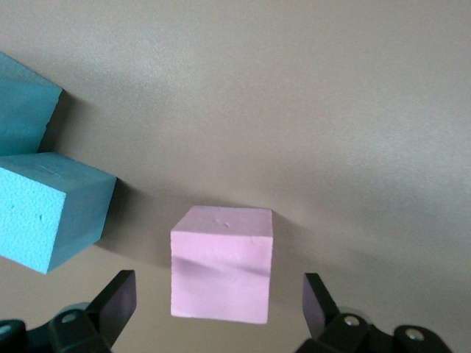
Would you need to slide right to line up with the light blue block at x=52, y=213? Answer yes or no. no
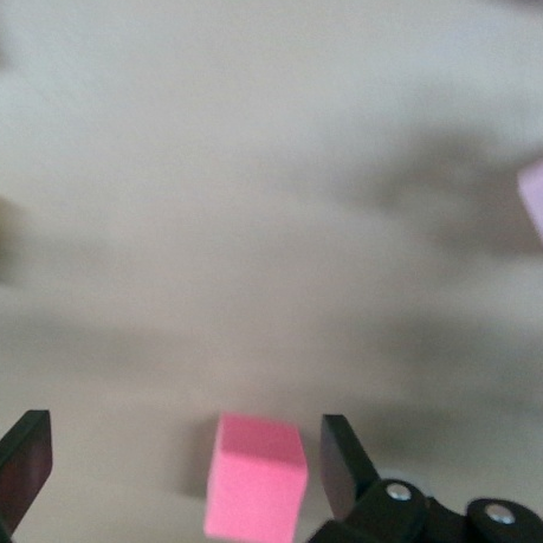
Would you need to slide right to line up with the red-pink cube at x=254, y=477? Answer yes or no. yes
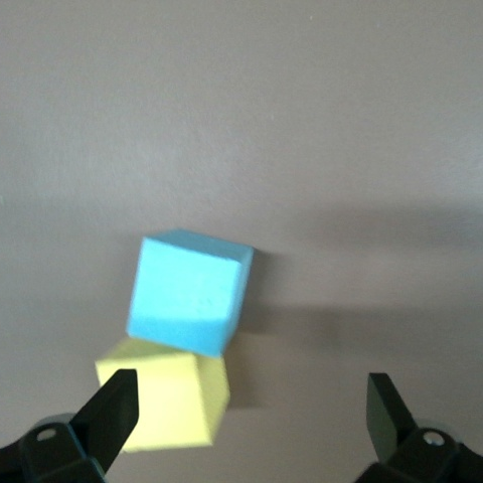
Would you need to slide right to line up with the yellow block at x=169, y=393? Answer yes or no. no
